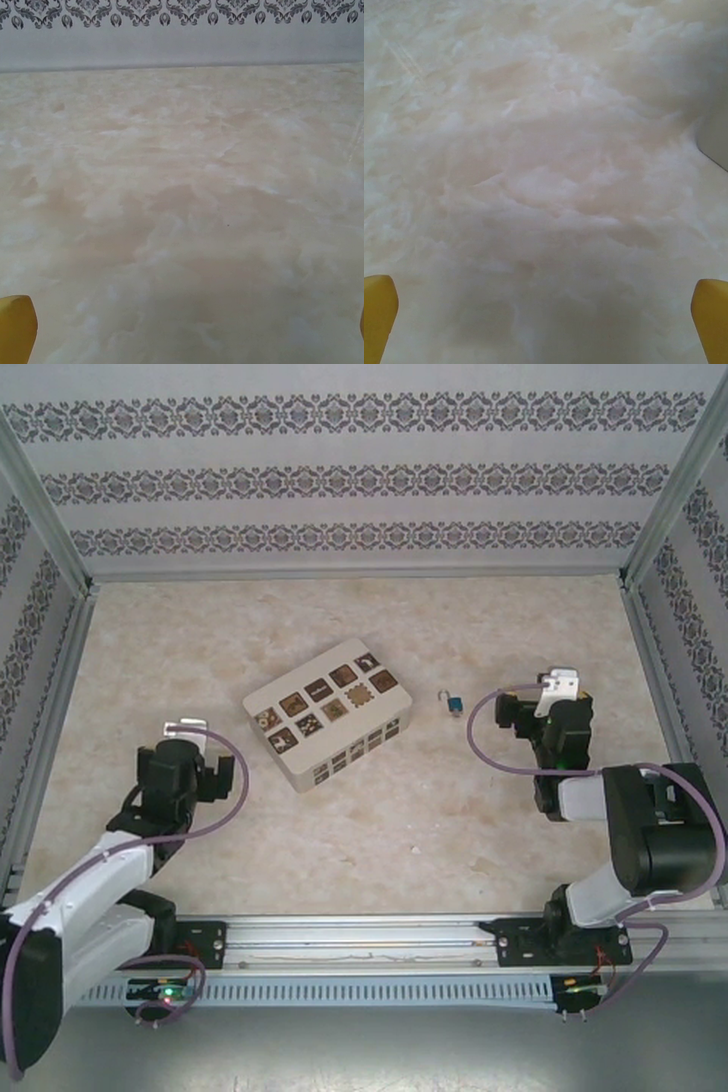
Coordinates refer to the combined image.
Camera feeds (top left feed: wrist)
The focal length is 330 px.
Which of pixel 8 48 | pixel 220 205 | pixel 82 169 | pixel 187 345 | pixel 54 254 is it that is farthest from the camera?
pixel 8 48

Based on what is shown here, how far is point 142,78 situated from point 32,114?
127 mm

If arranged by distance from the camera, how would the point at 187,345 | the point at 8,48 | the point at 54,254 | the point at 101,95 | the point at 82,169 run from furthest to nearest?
the point at 8,48
the point at 101,95
the point at 82,169
the point at 54,254
the point at 187,345

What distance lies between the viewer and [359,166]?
0.876 feet

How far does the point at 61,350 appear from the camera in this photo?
17.1 centimetres

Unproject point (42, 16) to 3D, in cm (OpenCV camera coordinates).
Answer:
(-16.8, -20.0, 40.5)

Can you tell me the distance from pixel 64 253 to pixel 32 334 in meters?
0.125

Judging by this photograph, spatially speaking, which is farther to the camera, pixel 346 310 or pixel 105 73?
pixel 105 73

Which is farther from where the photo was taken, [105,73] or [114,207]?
[105,73]

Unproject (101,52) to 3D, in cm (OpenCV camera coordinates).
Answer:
(-10.4, -16.8, 43.5)

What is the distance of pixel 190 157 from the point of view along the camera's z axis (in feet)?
0.922

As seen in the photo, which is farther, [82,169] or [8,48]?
[8,48]

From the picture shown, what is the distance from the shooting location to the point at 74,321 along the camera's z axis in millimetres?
182

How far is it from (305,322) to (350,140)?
185 millimetres

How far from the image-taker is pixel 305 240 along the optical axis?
0.215 meters

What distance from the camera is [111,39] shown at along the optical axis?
425mm

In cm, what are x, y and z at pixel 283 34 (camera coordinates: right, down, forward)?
(13.3, -19.2, 42.5)

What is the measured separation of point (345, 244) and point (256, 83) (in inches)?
8.82

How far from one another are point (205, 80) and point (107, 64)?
0.482ft

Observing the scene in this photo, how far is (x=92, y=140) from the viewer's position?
302 millimetres

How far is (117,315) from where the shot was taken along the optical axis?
0.601ft

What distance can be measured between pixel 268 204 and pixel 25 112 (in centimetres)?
25.6

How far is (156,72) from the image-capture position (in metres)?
0.396
